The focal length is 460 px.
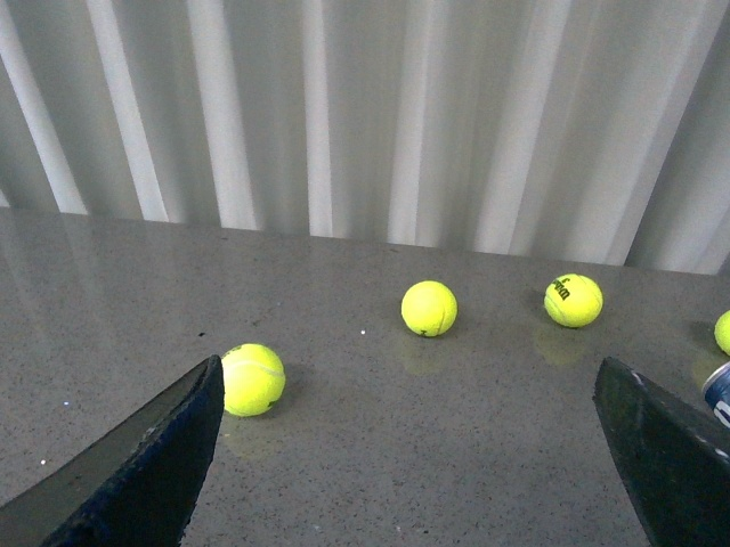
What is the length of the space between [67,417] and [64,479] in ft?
1.440

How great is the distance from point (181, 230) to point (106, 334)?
0.924 ft

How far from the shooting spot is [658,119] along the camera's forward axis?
0.611 meters

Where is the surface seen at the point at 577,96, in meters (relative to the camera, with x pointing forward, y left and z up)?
(0.623, -0.294, 0.254)

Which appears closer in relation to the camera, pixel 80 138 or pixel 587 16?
pixel 587 16

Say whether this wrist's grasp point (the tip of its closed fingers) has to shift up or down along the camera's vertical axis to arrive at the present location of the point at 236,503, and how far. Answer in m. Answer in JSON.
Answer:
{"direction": "down", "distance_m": 0.157}

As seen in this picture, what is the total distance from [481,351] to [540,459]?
15.1 cm

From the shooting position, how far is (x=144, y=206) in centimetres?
79.4

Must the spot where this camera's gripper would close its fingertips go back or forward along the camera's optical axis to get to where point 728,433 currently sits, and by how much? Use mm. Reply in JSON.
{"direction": "back", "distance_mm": 26}

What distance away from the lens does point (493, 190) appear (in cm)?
69.9

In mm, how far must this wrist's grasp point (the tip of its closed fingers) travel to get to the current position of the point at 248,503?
320

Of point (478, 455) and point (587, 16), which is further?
point (587, 16)

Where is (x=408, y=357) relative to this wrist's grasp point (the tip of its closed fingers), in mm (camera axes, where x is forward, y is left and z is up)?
(421, -42, -67)

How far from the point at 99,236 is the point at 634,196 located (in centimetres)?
83.7

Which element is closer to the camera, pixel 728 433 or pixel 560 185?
pixel 728 433

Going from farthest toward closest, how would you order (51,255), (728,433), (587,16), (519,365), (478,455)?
(51,255), (587,16), (519,365), (478,455), (728,433)

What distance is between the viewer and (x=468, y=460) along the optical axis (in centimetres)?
40.6

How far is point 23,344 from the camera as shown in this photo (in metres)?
0.507

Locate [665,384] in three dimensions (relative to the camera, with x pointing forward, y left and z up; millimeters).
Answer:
(506, -338, -117)

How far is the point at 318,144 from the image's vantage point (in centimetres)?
69.0

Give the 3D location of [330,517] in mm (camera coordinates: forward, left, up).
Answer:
(354, 27, -186)

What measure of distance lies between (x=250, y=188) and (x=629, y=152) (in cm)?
57.2

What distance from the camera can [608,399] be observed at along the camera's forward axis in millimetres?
96

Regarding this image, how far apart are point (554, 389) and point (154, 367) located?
0.432 meters

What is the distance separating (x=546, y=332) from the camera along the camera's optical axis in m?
0.581

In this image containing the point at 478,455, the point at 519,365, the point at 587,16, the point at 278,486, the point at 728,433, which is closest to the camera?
the point at 728,433

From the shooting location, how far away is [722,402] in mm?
372
